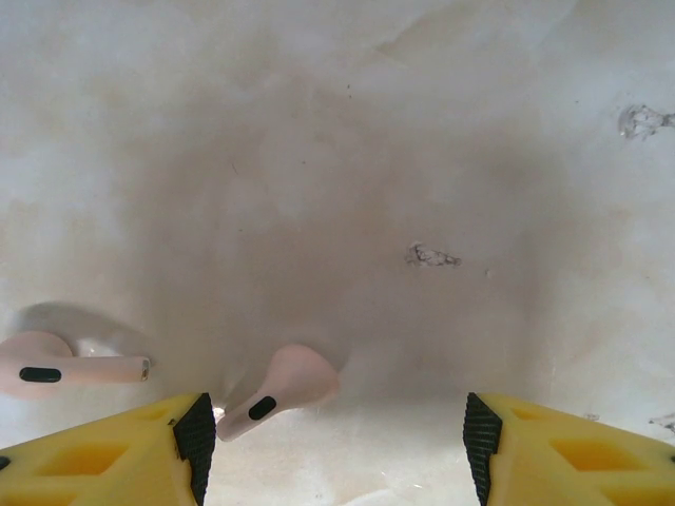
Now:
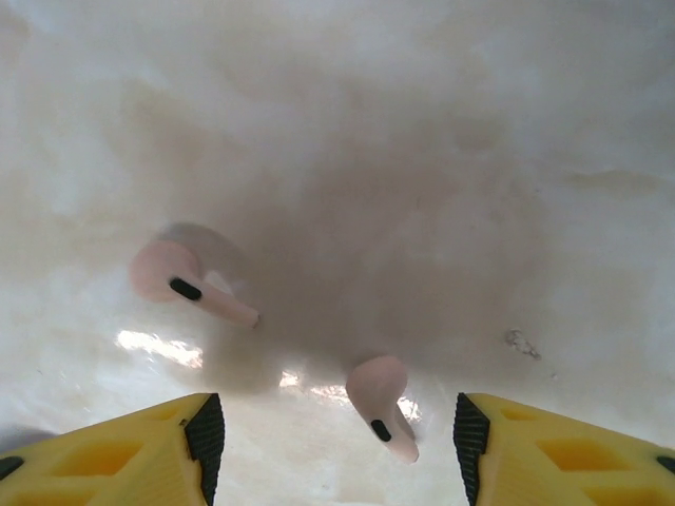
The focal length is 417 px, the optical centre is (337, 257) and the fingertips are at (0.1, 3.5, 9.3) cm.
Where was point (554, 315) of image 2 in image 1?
[447, 209]
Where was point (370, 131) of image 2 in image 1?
[143, 121]
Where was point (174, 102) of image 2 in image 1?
out of view
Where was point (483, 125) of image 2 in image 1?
[251, 49]
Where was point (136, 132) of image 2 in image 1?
out of view
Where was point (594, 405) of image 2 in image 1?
[550, 281]
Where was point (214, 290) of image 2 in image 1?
[85, 360]
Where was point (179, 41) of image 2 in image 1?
out of view
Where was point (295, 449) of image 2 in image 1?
[267, 472]
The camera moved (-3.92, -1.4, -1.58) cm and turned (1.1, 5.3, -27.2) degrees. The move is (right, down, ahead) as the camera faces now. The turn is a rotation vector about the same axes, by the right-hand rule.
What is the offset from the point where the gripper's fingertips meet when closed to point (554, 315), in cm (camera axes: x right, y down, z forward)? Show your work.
Match in image 1: (447, 209)
Lens distortion: small
Without the rotation = (447, 209) rotated by (-1.1, -5.3, 27.2) degrees = (416, 263)
Parallax in x = 416 - 554 = -138 px
Pixels from centre = 416 - 337 = 79 px
Depth = (focal length * move right - pixels from centre * move ahead) / parallax = (417 * (-3.92) - 79 * (-1.58)) / (-138) = (-1634.64 - (-124.82)) / (-138) = -1509.82 / (-138) = 10.9 cm
Right of the camera = (x - centre x) * depth / focal length = (554 - 337) * 10.9 / 417 = 5.7 cm
Down from the camera = (y - centre y) * depth / focal length = (315 - 257) * 10.9 / 417 = 1.5 cm
Offset = (right, down, depth) - fingertips = (5.7, 1.5, 10.9) - (0.1, 3.5, 9.3) = (5.6, -2.0, 1.6) cm
If I closed now, would that point be between the fingertips? no
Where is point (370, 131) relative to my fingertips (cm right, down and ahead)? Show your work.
Match in image 1: (143, 121)
Lens distortion: small
Without the rotation = (143, 121) rotated by (-1.1, -5.3, 27.2) degrees = (184, 39)
Parallax in x = 184 - 370 = -186 px
Pixels from centre = 184 - 337 = -153 px
Depth = (focal length * move right - pixels from centre * move ahead) / parallax = (417 * (-3.92) - (-153) * (-1.58)) / (-186) = (-1634.64 - 241.74) / (-186) = -1876.38 / (-186) = 10.1 cm
Right of the camera = (x - centre x) * depth / focal length = (370 - 337) * 10.1 / 417 = 0.8 cm
Down from the camera = (y - centre y) * depth / focal length = (131 - 257) * 10.1 / 417 = -3.1 cm
Offset = (right, down, depth) - fingertips = (0.8, -3.1, 10.1) - (0.1, 3.5, 9.3) = (0.7, -6.6, 0.8) cm
If I closed now, would that point be between the fingertips? no
